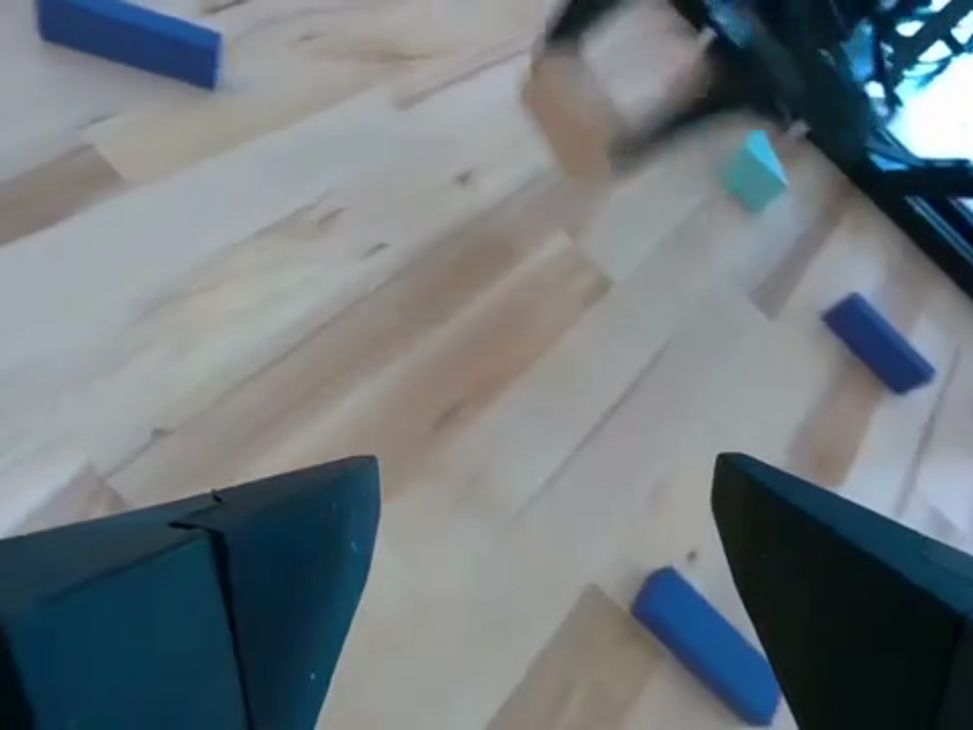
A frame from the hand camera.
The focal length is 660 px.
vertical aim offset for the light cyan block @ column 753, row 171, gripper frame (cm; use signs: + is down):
-3.1
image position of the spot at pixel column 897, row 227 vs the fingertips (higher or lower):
higher
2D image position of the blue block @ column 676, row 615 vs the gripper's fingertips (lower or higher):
lower
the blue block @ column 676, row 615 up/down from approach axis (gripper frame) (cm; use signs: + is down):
14.3
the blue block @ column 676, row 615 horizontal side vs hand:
right
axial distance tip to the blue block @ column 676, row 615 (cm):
13.8
